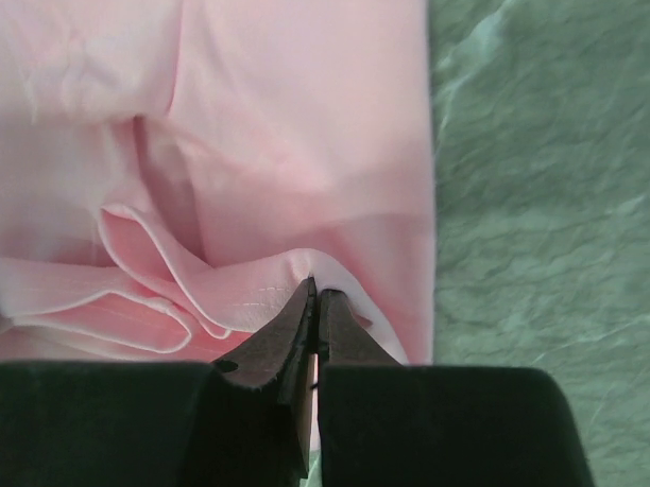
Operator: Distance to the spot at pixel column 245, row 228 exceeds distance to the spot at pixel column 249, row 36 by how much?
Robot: 2.9 centimetres more distance.
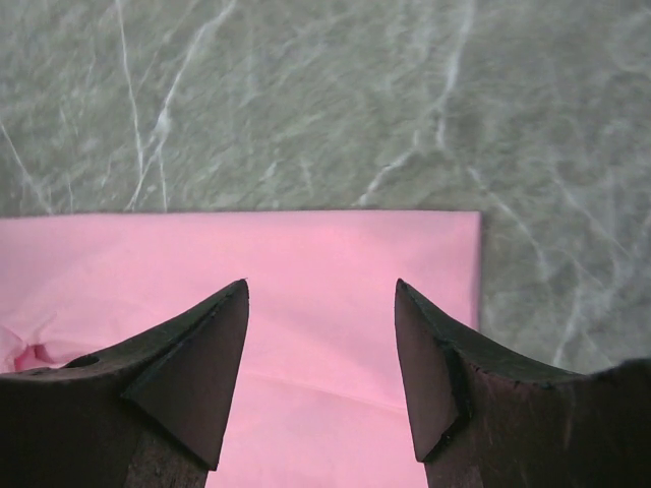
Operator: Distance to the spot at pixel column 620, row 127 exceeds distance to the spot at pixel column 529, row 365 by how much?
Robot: 15.9 centimetres more distance.
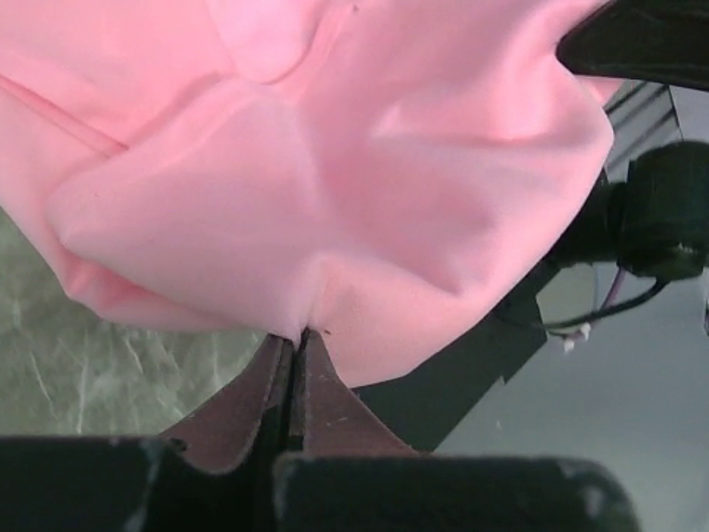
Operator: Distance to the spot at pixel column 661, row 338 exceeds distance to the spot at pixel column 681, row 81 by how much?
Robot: 42.3 centimetres more distance.
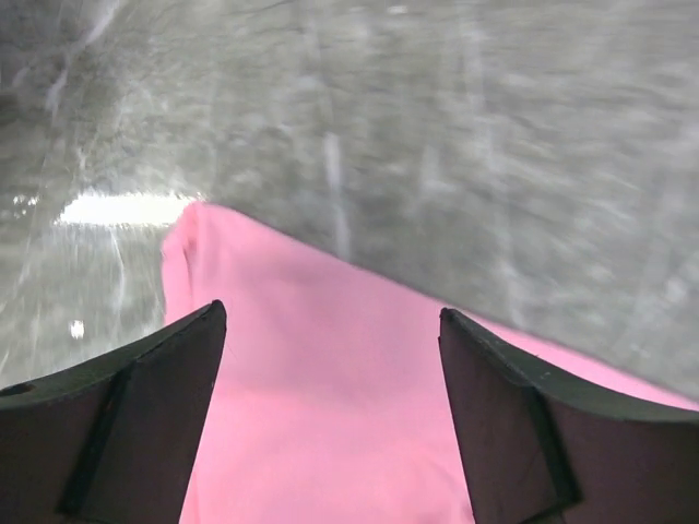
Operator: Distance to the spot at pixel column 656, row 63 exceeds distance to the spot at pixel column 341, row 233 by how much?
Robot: 4.4 centimetres more distance.
